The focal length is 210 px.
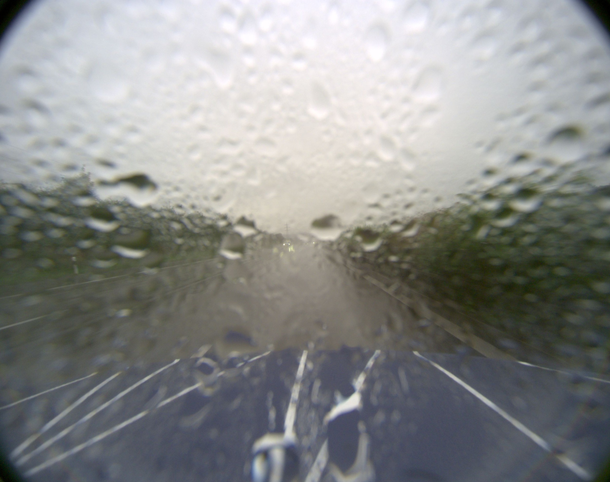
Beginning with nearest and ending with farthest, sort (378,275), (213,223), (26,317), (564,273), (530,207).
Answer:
(564,273) → (530,207) → (26,317) → (378,275) → (213,223)

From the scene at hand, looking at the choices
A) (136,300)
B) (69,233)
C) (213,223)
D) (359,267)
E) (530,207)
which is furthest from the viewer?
(213,223)

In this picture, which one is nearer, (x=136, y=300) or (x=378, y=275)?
(x=136, y=300)

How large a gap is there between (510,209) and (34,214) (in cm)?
2636

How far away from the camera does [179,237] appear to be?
3186cm

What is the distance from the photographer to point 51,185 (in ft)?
65.1

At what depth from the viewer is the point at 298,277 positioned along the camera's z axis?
878 cm

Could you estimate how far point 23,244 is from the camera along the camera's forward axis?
46.4 feet

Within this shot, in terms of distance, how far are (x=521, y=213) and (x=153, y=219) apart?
33.6m

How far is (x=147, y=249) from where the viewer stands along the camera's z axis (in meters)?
23.0

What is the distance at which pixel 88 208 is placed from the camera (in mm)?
20613

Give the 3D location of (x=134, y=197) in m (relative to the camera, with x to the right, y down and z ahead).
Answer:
(-21.07, -5.61, 26.30)

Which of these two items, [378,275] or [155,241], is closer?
[378,275]

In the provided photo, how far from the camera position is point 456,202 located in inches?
162

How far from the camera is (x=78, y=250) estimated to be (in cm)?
1758

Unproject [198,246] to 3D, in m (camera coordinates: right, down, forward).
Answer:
(-16.53, 0.44, 32.97)

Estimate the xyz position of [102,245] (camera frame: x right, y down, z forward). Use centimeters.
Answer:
(-1818, 18, 1907)

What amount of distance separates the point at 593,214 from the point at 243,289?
8142mm

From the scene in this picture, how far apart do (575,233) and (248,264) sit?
46.4 feet

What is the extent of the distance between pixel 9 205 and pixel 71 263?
575 centimetres

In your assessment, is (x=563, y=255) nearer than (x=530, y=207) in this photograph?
Yes

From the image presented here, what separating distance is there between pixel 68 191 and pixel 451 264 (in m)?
29.4

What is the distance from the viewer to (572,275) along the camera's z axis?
244 centimetres
